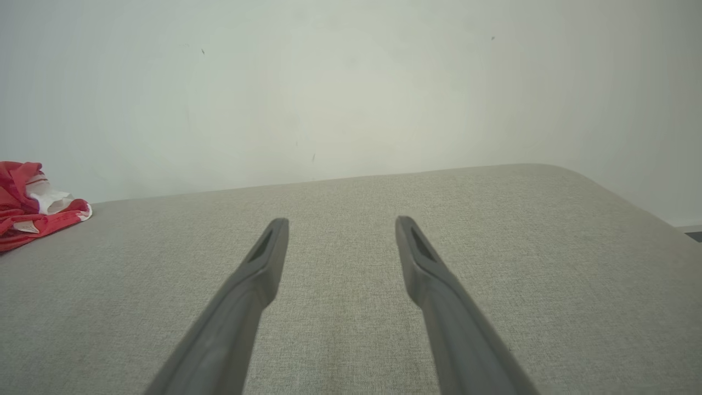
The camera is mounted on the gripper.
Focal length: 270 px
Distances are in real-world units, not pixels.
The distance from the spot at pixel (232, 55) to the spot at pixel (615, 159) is 86.7 centimetres.
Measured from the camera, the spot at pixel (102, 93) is 58.7 centimetres away.
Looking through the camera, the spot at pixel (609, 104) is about 53.0 centimetres away.
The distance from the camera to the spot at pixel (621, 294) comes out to 20.4 centimetres.
